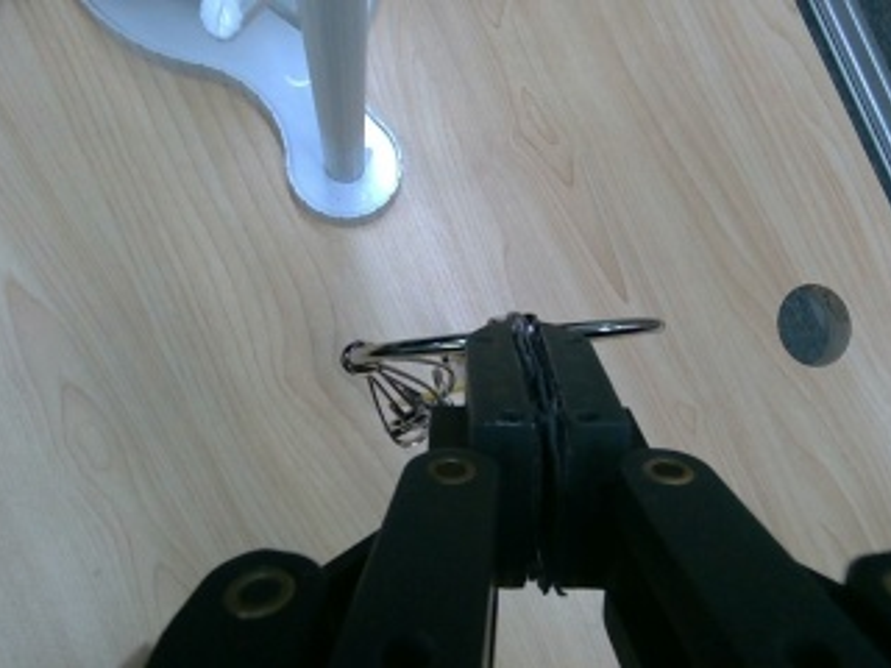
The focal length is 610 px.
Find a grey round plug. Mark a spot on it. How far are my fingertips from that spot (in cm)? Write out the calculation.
Where the fingertips would meet: at (517, 368), depth: about 11.2 cm
Grey round plug: at (811, 327), depth: about 35.7 cm
Forward = object depth - fingertip depth = 35.7 - 11.2 = 24.5 cm
Right of the fingertips: about 19.4 cm
Down from the fingertips: about -1.0 cm
Distance = sqrt(forward^2 + right^2 + down^2) = sqrt(24.5^2 + 19.4^2 + (-1.0)^2) = 31.3 cm
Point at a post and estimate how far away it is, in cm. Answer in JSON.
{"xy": [332, 84], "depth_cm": 20.8}
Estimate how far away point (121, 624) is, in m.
0.282
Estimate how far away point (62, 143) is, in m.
0.294
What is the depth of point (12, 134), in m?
0.290
